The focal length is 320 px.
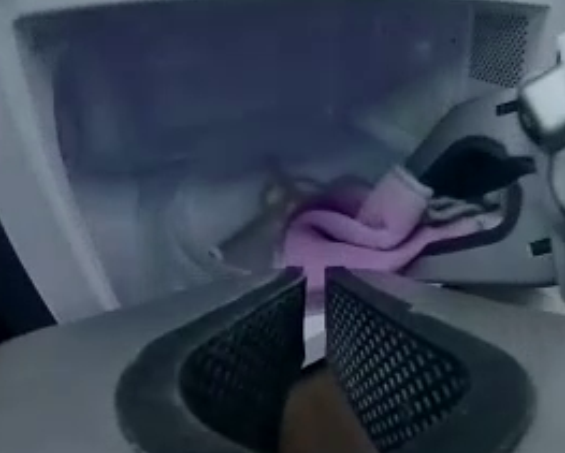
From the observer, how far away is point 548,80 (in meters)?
0.085

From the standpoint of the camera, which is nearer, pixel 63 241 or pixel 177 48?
pixel 63 241

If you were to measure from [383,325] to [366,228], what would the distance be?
0.092 metres

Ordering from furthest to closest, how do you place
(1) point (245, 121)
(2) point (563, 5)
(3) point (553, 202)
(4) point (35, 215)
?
(1) point (245, 121), (2) point (563, 5), (3) point (553, 202), (4) point (35, 215)

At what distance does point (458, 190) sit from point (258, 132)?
0.271 meters

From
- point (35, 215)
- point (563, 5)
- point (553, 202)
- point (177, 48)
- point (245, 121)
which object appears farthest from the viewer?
point (245, 121)

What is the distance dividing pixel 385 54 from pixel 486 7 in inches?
5.59

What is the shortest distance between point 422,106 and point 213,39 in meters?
0.239

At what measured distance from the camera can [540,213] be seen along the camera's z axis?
11.5 centimetres

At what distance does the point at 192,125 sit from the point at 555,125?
34.8 cm

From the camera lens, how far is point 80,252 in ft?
0.328

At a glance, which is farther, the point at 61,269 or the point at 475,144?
the point at 475,144

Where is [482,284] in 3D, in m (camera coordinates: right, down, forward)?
(0.094, 0.033, 0.146)

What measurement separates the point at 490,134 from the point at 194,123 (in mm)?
312

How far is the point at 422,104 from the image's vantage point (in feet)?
0.966

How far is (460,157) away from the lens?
159 mm

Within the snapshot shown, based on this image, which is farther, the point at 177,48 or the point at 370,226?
the point at 177,48

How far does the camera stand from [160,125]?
340mm

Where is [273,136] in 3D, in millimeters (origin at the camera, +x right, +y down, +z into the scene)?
(-12, -110, 394)

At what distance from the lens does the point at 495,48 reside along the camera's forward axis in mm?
194

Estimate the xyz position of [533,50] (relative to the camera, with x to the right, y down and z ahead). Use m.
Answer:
(0.180, -0.111, 0.166)

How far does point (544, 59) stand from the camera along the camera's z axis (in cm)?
16.8

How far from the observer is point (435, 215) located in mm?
170
